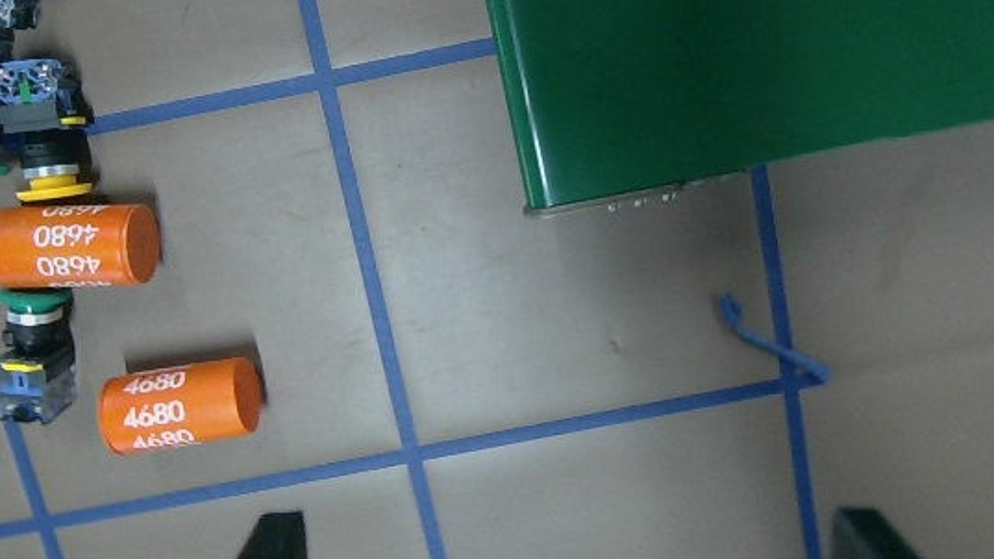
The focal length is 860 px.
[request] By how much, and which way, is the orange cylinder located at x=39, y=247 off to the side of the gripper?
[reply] left 26.8 centimeters
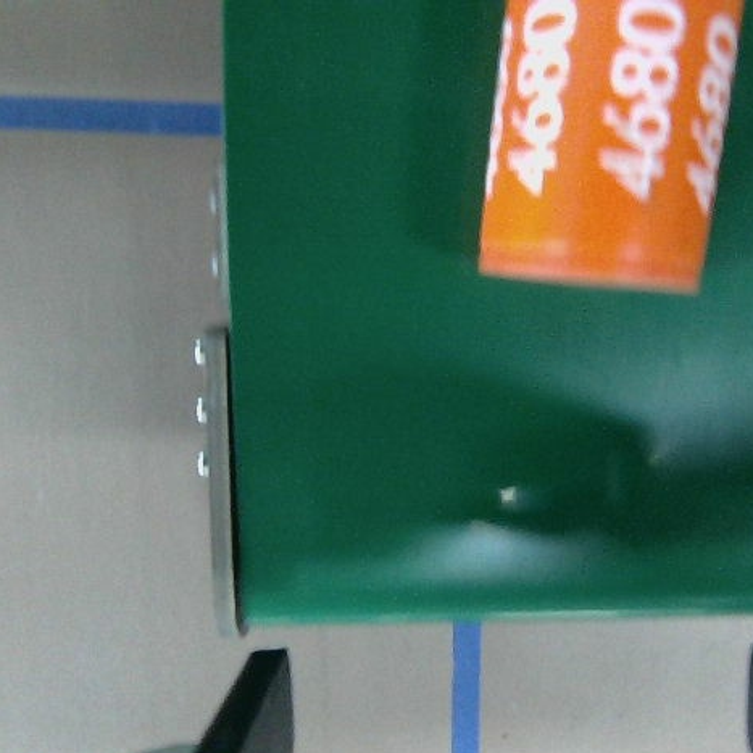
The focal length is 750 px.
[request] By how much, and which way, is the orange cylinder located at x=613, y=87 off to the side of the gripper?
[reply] right 1.8 centimeters
